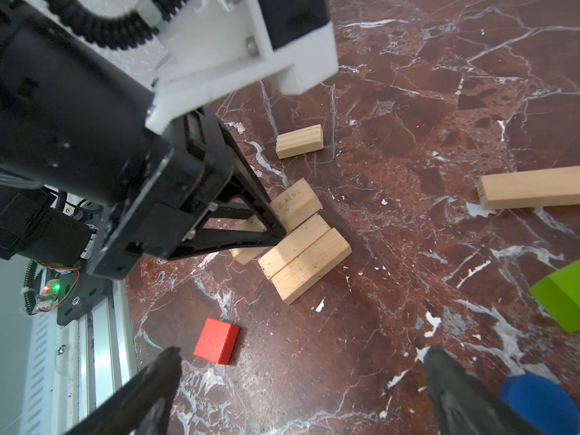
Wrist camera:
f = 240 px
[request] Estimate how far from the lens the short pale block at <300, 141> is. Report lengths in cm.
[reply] 31.1
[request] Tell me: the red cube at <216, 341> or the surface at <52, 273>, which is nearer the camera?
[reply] red cube at <216, 341>
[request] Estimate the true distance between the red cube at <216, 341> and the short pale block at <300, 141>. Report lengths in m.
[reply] 0.227
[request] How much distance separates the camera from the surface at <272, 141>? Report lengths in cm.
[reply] 35.6
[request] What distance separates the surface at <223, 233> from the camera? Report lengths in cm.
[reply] 15.8
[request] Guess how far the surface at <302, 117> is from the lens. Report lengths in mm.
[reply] 359
